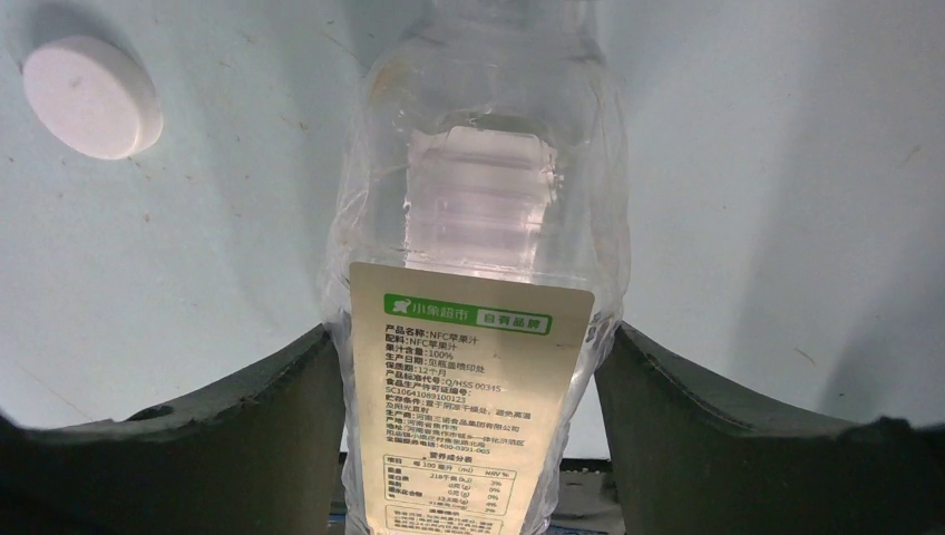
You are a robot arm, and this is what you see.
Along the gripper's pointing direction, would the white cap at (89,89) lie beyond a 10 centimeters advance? no
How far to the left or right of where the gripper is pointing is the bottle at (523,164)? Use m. 0.011 meters right
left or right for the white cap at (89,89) left
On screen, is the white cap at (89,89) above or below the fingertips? above
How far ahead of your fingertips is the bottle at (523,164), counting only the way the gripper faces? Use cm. approx. 0.7 centimeters
